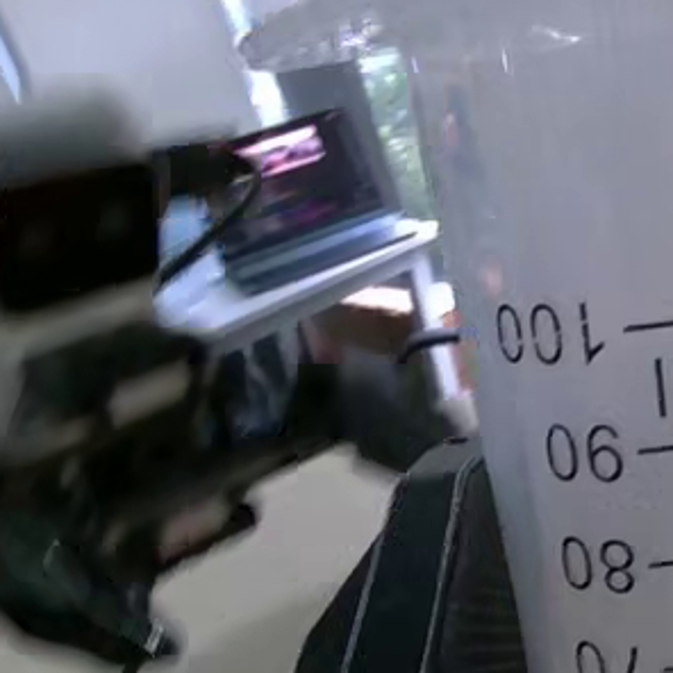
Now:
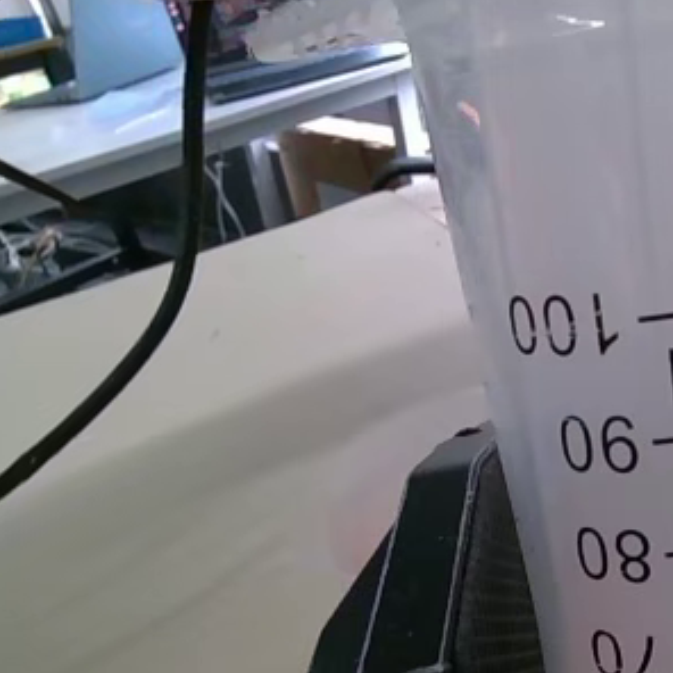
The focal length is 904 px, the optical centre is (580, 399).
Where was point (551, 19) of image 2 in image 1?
moved
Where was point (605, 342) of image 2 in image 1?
moved
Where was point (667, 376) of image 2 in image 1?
moved
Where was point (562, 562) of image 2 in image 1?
moved
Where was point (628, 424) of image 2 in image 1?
moved
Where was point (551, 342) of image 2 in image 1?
moved
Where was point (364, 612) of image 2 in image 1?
on the gripper
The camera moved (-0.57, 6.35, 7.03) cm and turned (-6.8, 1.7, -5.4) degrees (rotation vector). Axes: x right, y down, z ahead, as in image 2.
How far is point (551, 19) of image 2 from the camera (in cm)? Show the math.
Same point in image 1: it moved, so can't triangulate
Depth by eye ≈ 6.4 cm
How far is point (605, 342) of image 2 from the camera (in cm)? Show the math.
Same point in image 1: it moved, so can't triangulate
Depth by eye ≈ 7.0 cm
